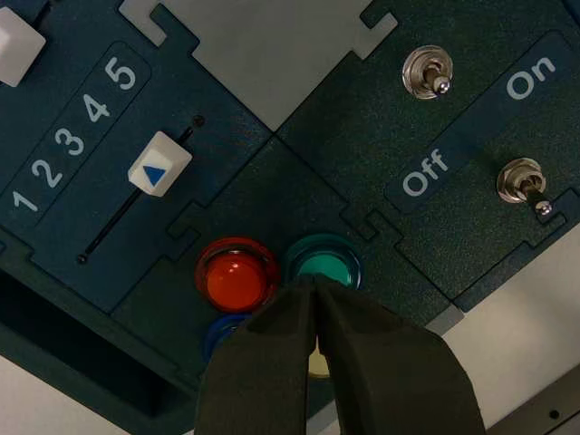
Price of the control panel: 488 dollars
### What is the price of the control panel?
488 dollars

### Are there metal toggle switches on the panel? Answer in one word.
Yes

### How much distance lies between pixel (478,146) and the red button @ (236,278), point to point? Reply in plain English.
approx 10cm

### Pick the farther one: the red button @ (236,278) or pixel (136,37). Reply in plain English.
The red button @ (236,278) sits farther back.

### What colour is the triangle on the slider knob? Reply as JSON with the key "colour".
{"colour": "blue"}

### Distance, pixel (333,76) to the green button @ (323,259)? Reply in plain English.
Just about 6cm.

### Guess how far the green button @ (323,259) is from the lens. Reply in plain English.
The green button @ (323,259) sits about 14cm away.

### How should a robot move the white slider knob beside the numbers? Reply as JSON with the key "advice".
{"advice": "Grip the knob gently by its sides and slide it along the slot without pulling it away from the panel."}

